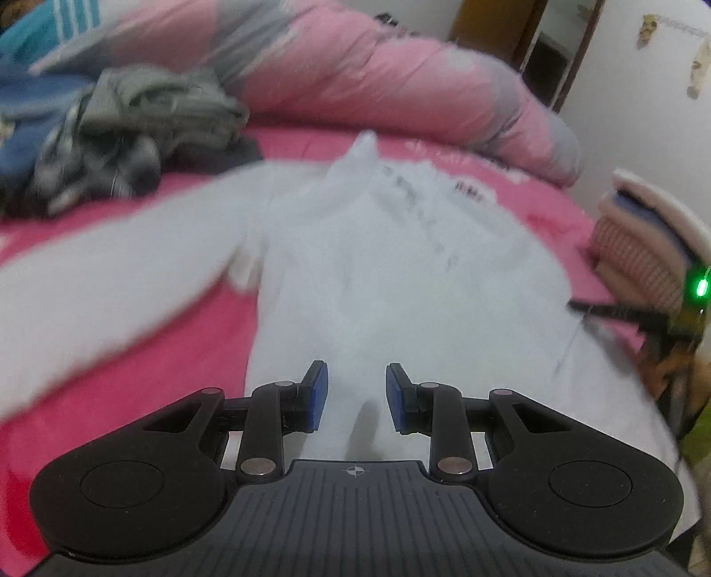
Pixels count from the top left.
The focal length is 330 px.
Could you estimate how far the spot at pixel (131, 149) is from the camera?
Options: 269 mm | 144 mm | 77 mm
269 mm
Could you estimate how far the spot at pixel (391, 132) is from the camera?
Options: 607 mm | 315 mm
607 mm
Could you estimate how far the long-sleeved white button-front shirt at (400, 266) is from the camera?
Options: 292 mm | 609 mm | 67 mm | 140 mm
292 mm
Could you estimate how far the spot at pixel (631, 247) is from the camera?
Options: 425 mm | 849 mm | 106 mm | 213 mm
425 mm
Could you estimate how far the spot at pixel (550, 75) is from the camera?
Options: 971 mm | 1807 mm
1807 mm
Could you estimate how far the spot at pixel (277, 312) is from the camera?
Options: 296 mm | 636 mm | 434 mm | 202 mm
202 mm
